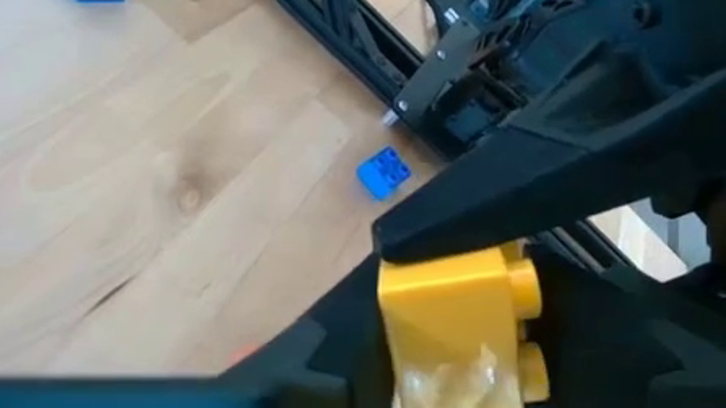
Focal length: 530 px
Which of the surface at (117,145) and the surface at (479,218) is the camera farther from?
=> The surface at (117,145)
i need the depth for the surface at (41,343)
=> 10.9 inches
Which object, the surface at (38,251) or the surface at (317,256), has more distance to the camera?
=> The surface at (317,256)
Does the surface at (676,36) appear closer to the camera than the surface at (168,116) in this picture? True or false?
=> True
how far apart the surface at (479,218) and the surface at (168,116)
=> 13.0 inches
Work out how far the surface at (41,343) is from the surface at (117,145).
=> 5.0 inches
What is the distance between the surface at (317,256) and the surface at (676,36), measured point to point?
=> 12.1 inches
